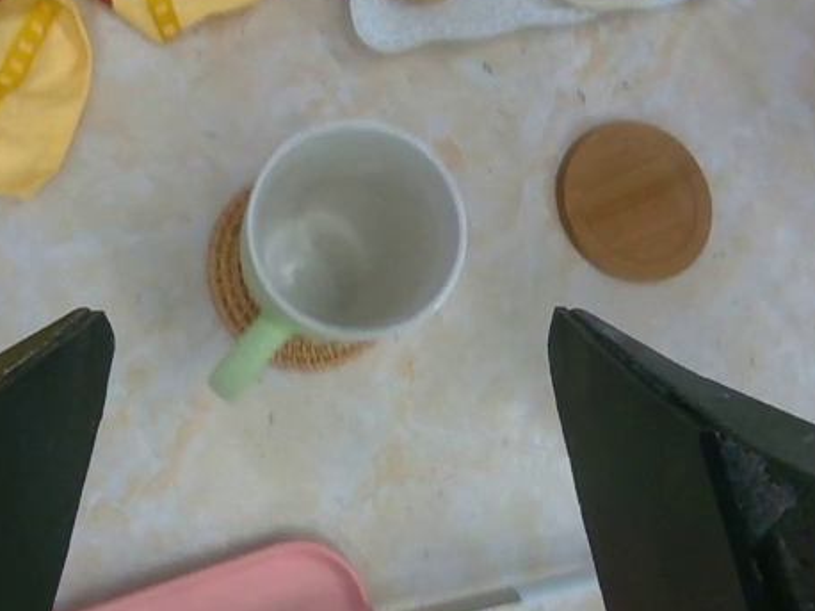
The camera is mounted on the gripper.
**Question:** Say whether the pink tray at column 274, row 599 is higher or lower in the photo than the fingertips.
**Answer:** Lower

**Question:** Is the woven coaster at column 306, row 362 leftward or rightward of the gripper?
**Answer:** Left

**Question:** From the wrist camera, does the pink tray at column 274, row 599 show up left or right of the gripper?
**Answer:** Left

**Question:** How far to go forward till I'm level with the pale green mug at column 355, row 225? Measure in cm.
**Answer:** 16.1 cm

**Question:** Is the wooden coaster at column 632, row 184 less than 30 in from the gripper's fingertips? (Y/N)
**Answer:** Y

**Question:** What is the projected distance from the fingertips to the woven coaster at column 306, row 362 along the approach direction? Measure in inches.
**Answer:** 4.3 in

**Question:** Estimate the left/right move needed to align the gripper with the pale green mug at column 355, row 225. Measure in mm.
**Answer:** Right by 13 mm

